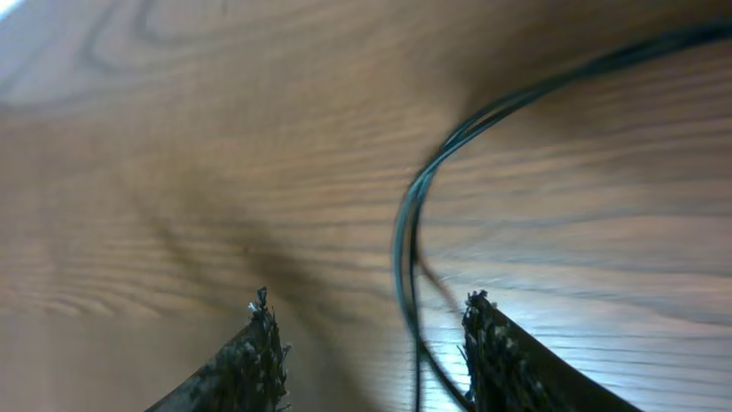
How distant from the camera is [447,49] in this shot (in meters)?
0.196

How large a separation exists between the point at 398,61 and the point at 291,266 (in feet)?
0.481

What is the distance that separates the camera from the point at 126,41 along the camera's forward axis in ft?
1.057

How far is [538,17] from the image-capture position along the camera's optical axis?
0.176 m

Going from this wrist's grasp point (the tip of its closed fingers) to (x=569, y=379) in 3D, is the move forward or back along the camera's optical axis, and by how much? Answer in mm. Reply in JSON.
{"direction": "back", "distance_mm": 36}

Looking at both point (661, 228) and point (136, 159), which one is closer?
point (661, 228)

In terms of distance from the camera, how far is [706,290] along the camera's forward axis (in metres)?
0.153

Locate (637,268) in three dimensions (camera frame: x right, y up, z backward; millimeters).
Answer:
(122, -29, -163)

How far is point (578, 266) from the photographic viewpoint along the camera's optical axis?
0.174 m

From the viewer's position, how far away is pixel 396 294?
0.217 meters

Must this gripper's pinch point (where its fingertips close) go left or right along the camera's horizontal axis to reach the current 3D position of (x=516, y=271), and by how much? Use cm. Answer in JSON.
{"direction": "right", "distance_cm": 7.8}

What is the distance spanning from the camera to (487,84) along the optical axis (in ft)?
0.618

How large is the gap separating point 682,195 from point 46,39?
54.3 cm

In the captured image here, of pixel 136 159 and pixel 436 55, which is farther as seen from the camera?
pixel 136 159

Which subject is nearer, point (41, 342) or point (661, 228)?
point (661, 228)

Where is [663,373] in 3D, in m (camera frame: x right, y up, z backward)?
(0.132, -0.074, -0.161)

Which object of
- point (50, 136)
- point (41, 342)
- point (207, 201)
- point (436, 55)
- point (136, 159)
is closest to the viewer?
point (436, 55)

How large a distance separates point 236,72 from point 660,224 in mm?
265

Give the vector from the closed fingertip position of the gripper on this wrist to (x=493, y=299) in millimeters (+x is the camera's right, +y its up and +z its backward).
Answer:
(68, -15, -98)

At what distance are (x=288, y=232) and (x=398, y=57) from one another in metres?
0.131

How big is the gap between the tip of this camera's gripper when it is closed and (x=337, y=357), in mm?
158

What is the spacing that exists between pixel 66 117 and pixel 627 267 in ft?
1.583

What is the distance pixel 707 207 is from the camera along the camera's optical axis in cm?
15.1

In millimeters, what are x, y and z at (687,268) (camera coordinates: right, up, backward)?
(138, -27, -155)

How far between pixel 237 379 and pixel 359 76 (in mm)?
188

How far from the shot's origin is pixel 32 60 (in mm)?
397

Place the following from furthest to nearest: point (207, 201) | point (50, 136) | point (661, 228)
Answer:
point (50, 136)
point (207, 201)
point (661, 228)
